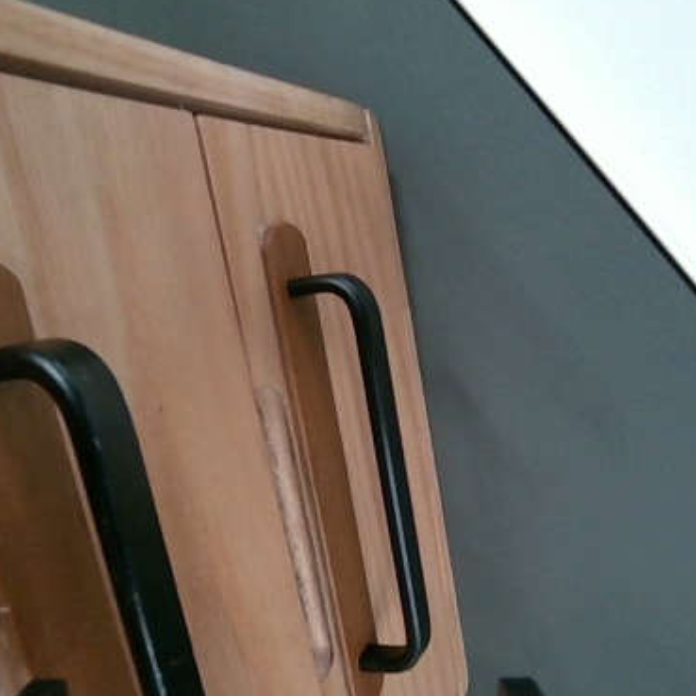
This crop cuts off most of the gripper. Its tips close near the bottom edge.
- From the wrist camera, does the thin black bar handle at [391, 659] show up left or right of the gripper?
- Right for the thin black bar handle at [391, 659].
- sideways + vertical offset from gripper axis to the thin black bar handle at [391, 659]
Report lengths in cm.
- Move the gripper 3.9 cm to the right and 6.2 cm down.
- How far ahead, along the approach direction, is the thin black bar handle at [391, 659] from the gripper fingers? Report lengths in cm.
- Still 15.6 cm.
